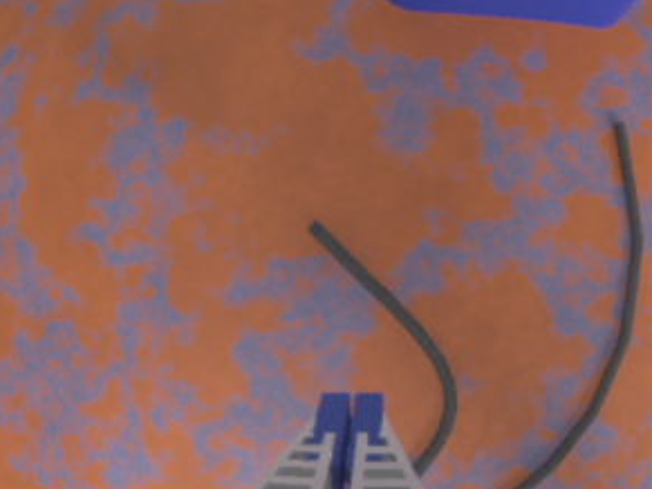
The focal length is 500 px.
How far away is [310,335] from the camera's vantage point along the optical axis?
0.21 m

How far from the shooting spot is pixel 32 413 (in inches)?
8.80

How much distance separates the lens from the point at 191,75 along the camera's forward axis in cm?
23.0

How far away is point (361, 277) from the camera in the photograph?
20.7cm

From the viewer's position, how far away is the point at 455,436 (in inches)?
7.99

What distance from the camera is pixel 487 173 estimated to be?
0.694 feet

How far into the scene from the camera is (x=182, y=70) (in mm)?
231

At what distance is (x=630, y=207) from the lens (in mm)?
199
